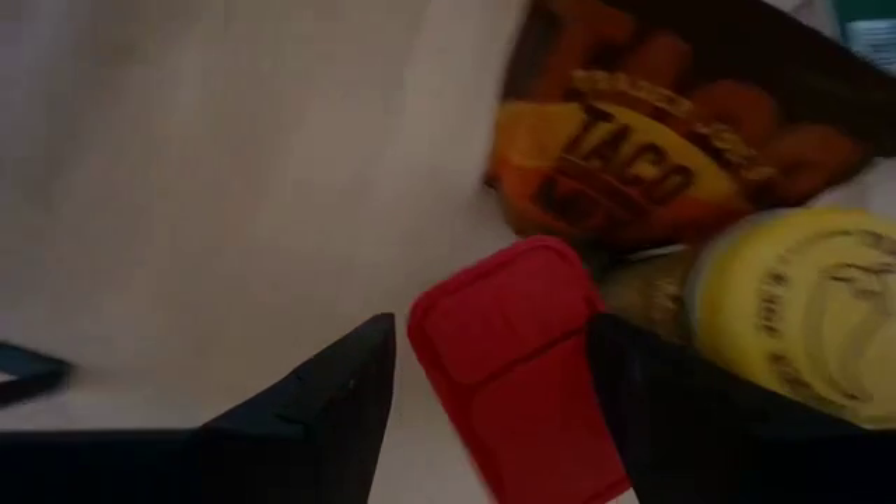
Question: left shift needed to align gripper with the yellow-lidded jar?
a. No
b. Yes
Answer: a. No

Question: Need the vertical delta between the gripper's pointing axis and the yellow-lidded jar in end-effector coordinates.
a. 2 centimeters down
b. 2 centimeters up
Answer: b. 2 centimeters up

